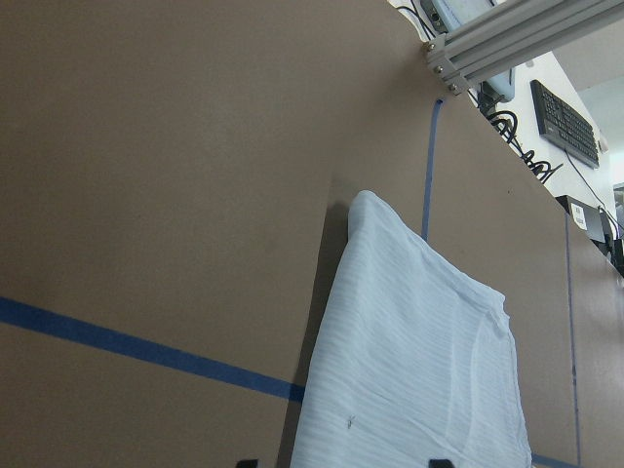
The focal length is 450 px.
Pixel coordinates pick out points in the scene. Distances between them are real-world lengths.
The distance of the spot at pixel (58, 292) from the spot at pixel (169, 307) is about 5.6 centimeters.
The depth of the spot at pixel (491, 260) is 53.8 centimeters.
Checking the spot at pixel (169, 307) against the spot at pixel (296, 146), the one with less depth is the spot at pixel (169, 307).
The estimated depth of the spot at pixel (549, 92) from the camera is 116.9 centimeters.
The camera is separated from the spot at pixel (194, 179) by 27.5 centimeters.
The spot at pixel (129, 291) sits 23.5 centimeters from the camera.
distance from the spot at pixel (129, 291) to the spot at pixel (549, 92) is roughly 123.9 centimeters
